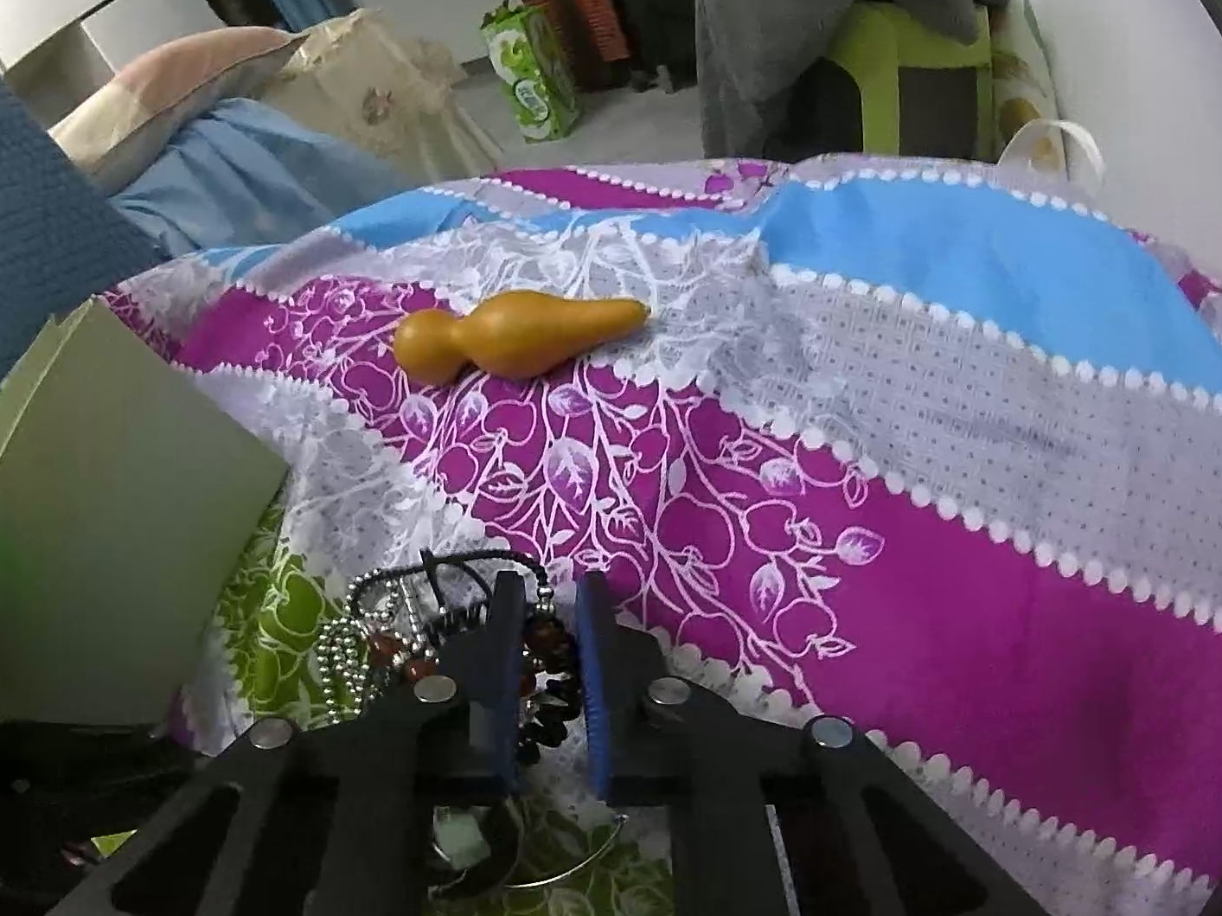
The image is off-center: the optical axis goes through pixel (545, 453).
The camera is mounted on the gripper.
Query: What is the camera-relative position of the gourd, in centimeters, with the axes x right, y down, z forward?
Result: [-0.9, -3.6, 16.4]
